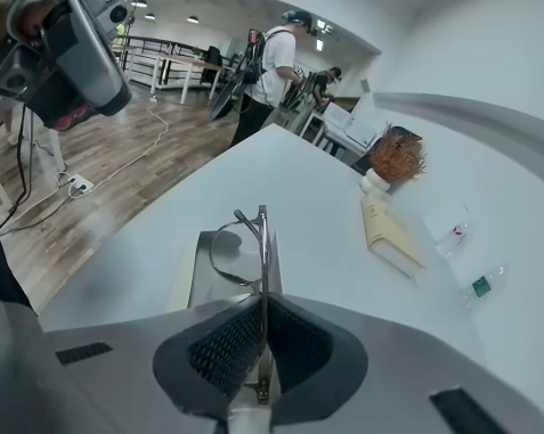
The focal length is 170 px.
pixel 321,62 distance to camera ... 312.2 centimetres
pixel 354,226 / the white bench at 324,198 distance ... 9.6 centimetres
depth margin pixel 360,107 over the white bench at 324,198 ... 188.8 centimetres
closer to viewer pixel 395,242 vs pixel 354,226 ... pixel 395,242
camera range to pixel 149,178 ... 115.1 centimetres
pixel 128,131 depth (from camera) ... 136.9 centimetres
